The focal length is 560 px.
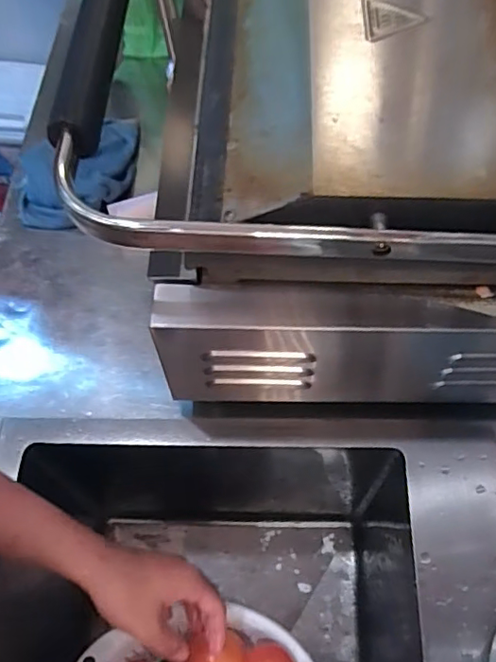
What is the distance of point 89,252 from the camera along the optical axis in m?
0.548

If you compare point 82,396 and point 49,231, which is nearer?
point 82,396

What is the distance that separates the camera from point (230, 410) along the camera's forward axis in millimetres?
452

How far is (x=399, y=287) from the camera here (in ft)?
1.200

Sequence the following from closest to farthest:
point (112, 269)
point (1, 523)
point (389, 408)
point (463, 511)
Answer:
1. point (1, 523)
2. point (463, 511)
3. point (389, 408)
4. point (112, 269)

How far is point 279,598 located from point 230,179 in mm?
429

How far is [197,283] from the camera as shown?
373 mm

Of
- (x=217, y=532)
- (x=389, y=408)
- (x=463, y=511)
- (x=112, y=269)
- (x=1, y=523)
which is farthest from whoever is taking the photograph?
(x=217, y=532)

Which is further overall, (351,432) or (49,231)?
(49,231)

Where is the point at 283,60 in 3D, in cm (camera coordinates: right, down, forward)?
(2.5, -17.4, 38.6)

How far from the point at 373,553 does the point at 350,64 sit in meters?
0.461

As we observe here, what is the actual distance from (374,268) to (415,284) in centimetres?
3.5

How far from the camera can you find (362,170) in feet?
1.079

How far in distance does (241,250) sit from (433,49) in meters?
0.204

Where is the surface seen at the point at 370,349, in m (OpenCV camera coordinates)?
(0.083, 0.013, 0.371)

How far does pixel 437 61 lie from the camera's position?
1.272 feet

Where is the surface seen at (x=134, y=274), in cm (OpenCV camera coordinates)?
(-10.2, -4.9, 52.8)

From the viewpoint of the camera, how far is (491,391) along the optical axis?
1.373ft

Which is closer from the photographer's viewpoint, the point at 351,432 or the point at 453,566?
the point at 453,566

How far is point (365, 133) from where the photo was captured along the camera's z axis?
13.59 inches

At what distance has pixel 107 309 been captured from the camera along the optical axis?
0.511m

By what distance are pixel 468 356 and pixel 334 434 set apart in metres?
0.129
